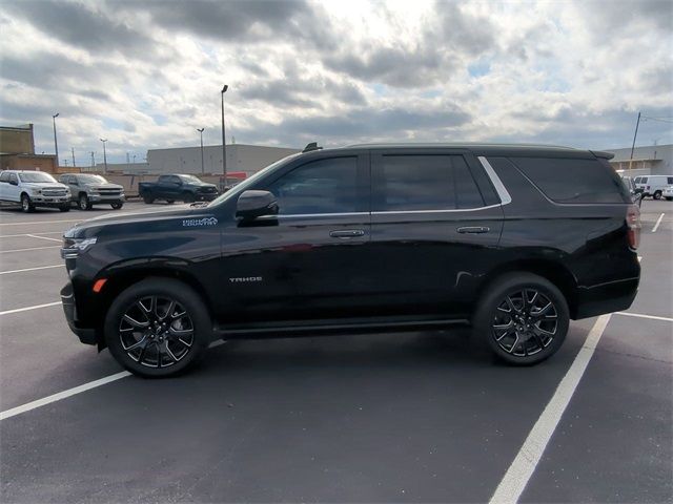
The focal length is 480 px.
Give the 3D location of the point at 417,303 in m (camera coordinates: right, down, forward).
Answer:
(0.72, 0.46, 4.18)

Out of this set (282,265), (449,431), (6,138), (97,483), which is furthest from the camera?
(6,138)

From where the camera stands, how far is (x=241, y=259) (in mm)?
3961

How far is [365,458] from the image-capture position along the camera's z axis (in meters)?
2.91

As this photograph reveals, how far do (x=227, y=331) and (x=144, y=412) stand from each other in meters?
0.88

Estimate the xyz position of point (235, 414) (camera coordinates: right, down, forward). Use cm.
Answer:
(-74, 119, 347)

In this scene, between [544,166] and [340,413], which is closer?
[340,413]

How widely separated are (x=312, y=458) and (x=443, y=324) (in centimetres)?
185

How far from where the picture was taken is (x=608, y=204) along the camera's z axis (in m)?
4.37

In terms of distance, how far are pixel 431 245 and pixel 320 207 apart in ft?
3.32

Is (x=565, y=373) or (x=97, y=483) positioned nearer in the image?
(x=97, y=483)

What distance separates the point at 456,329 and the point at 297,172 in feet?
6.62

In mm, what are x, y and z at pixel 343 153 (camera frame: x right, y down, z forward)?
(60, -862, 4172)

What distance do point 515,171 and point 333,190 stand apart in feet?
5.52

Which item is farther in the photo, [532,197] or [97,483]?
[532,197]

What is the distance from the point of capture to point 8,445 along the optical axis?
10.1 ft

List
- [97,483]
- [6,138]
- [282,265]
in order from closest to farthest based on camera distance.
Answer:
[97,483] < [282,265] < [6,138]

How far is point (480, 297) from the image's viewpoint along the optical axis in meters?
4.27

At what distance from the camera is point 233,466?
9.35 ft

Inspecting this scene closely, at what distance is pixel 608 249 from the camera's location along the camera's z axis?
4.34 meters

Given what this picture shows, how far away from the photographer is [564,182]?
438cm

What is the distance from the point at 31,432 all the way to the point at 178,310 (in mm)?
1293

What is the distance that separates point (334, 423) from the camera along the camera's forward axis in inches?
131
